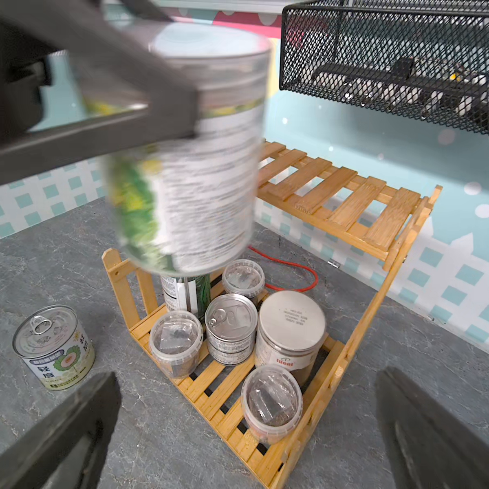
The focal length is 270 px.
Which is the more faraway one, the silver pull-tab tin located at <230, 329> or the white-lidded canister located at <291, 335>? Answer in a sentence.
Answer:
My answer is the silver pull-tab tin.
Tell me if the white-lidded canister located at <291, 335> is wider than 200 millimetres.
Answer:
no
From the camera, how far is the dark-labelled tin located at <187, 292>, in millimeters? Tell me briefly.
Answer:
Depth: 391 millimetres.
